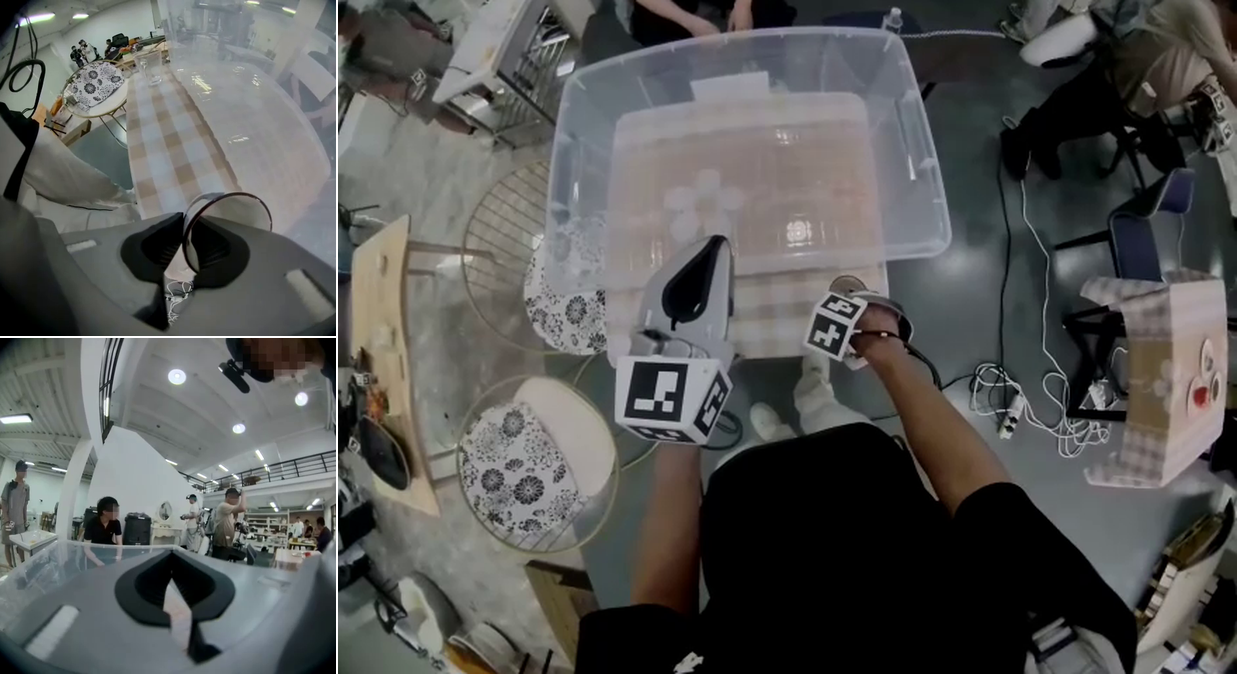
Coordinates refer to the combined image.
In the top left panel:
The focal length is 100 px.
Find the depth of point (x=212, y=179). Round it. Say it as you would aloud.
sixteen centimetres
In this picture, how far from the camera is the checked tablecloth at (x=170, y=142)? Round it. Say it as you would aloud.
nineteen centimetres
What's the distance from my viewpoint to point (x=184, y=191)? Round it. Say it as you would aloud.
sixteen centimetres
What's the as-the-crow-flies distance from the checked tablecloth at (x=170, y=142) to point (x=153, y=192)? Round it. Say it as you would aloud.
ten centimetres
Could you estimate how far point (x=234, y=147) is from the camera? Round it. Say it as you would aloud.
seventeen centimetres
